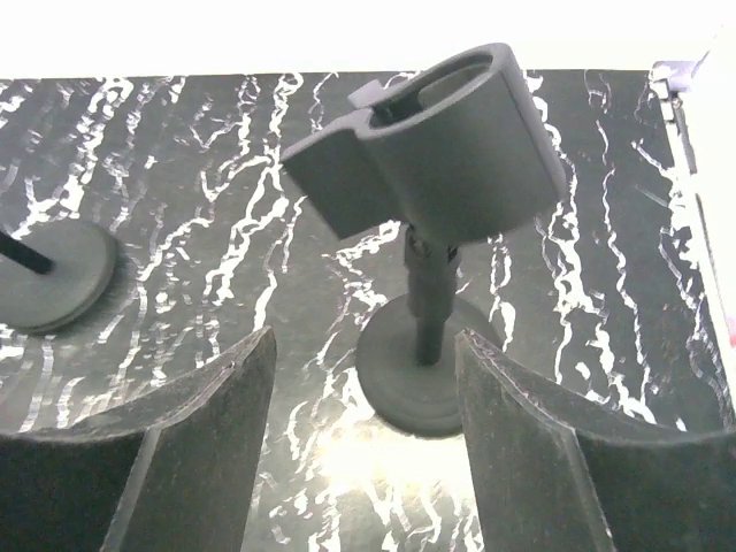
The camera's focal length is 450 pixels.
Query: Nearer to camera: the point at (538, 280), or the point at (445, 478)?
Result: The point at (445, 478).
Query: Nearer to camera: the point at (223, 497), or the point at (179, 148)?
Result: The point at (223, 497).
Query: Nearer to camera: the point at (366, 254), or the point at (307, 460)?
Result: The point at (307, 460).
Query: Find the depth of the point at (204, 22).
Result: 47 centimeters.
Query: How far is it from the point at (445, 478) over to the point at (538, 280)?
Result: 17 centimeters.
